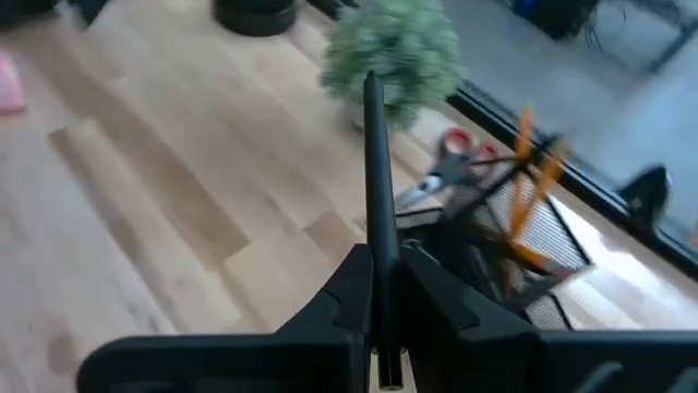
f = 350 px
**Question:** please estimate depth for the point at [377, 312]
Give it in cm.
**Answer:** About 9.2 centimetres

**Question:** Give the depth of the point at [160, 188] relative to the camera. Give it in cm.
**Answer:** About 33.7 centimetres

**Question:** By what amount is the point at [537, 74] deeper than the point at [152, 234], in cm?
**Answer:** About 181.5 centimetres

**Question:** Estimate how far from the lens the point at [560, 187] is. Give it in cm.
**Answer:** About 41.7 centimetres

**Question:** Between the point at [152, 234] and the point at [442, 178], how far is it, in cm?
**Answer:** About 29.2 centimetres

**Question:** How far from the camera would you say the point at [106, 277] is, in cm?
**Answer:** About 28.1 centimetres

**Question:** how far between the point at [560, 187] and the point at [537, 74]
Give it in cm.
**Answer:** About 203.9 centimetres

